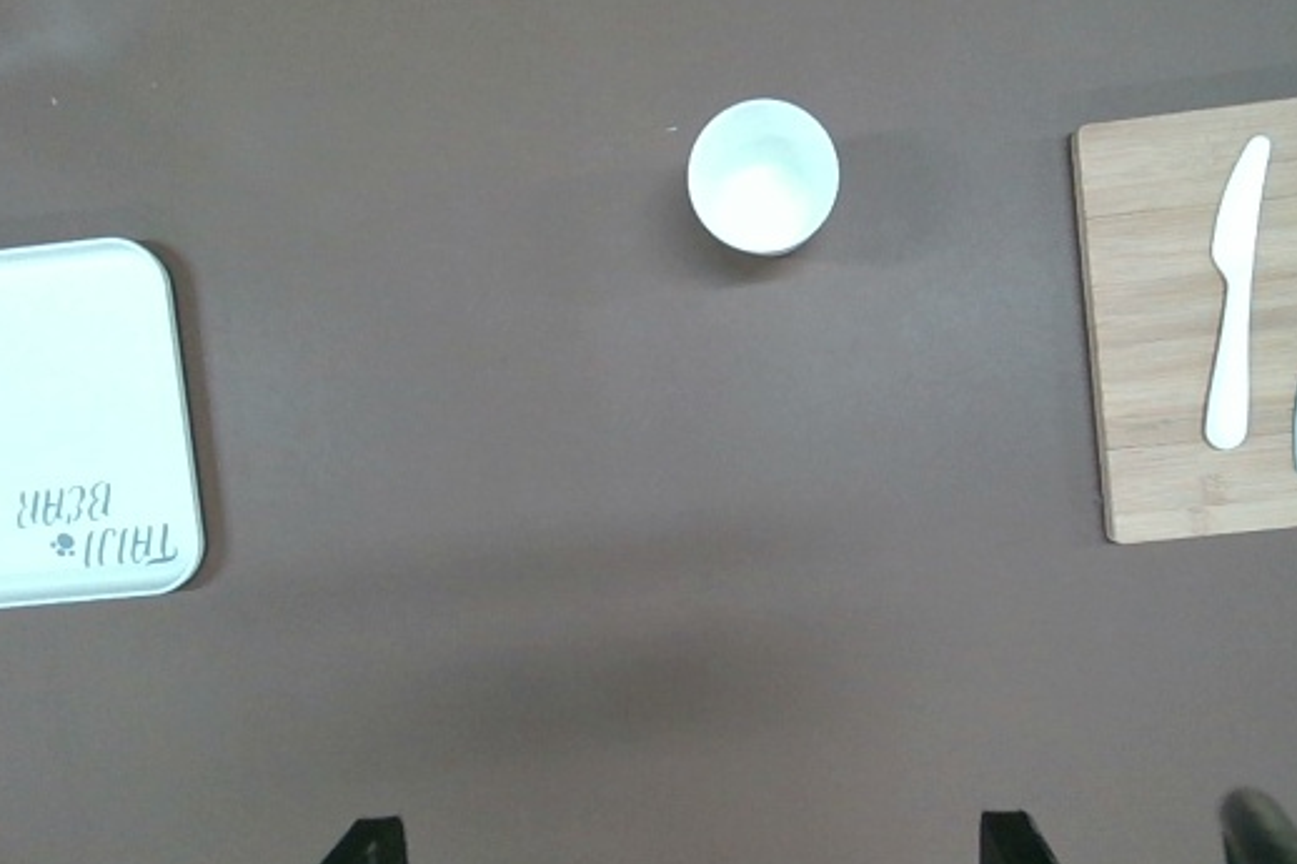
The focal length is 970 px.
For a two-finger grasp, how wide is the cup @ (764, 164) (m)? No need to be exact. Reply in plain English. Looks like 0.08 metres.
